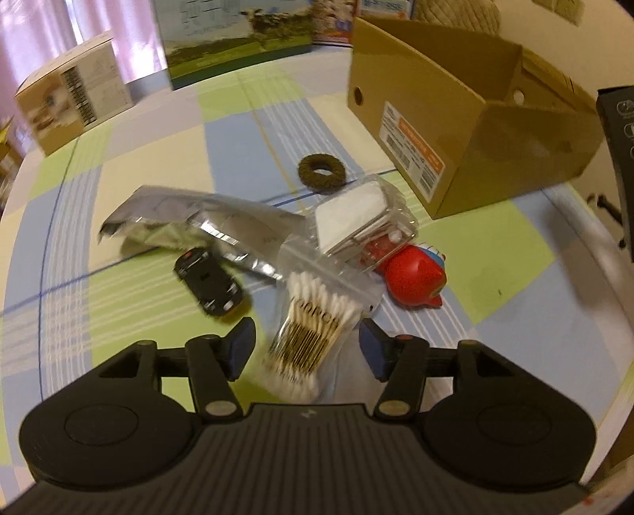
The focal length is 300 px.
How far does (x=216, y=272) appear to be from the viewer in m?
0.21

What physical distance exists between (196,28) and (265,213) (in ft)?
1.20

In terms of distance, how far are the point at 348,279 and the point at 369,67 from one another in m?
0.25

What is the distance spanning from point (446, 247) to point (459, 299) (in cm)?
5.0

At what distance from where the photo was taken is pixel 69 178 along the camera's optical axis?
0.29m

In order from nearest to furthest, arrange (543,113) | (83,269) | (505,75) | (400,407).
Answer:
1. (400,407)
2. (543,113)
3. (83,269)
4. (505,75)

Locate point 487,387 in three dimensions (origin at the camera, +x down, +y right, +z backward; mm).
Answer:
(35, 46, -61)

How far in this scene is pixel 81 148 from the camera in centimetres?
32.9

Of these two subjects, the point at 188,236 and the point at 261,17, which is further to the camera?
the point at 261,17

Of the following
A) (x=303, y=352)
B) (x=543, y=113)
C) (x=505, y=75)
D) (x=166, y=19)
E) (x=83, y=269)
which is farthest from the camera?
(x=505, y=75)

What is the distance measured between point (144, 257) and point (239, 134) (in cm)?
18.3

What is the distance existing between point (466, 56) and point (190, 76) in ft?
1.44

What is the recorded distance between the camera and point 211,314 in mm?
191

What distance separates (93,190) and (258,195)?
0.697 feet

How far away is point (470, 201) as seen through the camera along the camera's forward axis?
0.25 metres

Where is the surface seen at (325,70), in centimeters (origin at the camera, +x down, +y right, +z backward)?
(-30.8, 2.8, -43.0)

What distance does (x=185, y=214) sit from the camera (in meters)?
0.19

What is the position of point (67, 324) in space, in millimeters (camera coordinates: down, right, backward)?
(63, -218, -195)

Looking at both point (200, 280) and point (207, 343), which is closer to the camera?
point (207, 343)

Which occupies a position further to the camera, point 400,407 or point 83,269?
point 83,269

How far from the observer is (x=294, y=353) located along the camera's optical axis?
0.456ft

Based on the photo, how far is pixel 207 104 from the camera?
0.37 m

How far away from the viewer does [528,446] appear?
0.126 feet
